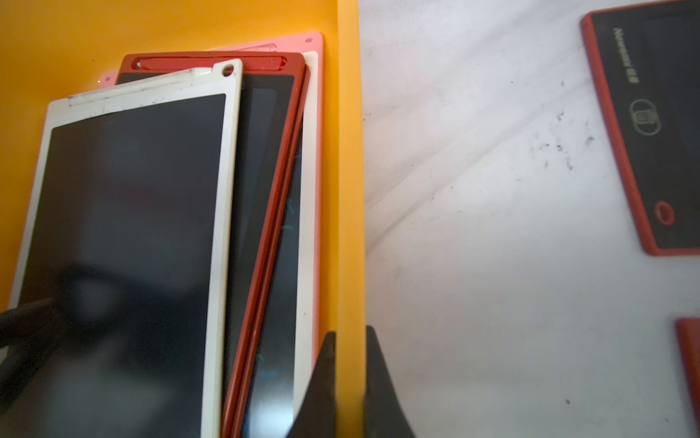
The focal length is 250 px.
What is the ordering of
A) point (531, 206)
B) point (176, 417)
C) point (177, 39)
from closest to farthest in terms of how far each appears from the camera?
1. point (176, 417)
2. point (531, 206)
3. point (177, 39)

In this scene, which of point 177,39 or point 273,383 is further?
point 177,39

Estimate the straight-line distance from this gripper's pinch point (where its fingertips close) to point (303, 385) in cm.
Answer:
3.7

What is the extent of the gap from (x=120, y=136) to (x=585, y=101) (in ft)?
0.930

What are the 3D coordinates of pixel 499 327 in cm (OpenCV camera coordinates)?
(8.6, 6.0, 13.4)

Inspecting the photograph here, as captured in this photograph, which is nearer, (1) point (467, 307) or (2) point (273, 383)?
(2) point (273, 383)

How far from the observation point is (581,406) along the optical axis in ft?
0.402

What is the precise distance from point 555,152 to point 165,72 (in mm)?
247

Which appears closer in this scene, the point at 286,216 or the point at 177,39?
the point at 286,216

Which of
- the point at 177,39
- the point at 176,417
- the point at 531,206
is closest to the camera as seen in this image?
the point at 176,417

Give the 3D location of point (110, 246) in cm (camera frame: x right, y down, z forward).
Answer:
(-12.6, 1.8, 13.3)

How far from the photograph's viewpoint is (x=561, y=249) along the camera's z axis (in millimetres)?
137

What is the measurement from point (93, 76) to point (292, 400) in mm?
251

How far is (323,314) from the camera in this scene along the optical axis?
0.409 feet

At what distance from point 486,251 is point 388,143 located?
8.5 cm

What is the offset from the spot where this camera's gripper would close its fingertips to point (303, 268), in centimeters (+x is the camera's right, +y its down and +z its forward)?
(-2.0, -2.3, 3.0)

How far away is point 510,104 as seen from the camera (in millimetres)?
157

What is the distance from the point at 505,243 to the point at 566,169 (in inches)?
2.21

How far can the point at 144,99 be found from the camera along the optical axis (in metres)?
0.146

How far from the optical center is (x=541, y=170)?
0.147 m

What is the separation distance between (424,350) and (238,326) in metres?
0.101

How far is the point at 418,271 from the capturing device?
145 mm

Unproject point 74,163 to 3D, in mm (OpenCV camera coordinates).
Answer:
(-161, -26, 147)

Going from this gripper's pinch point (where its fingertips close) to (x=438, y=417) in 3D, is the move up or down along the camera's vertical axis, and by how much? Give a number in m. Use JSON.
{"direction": "down", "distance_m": 0.052}

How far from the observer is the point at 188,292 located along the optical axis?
12.4 cm

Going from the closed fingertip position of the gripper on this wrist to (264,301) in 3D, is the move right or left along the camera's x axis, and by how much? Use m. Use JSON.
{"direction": "left", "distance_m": 0.040}

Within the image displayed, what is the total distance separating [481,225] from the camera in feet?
0.475
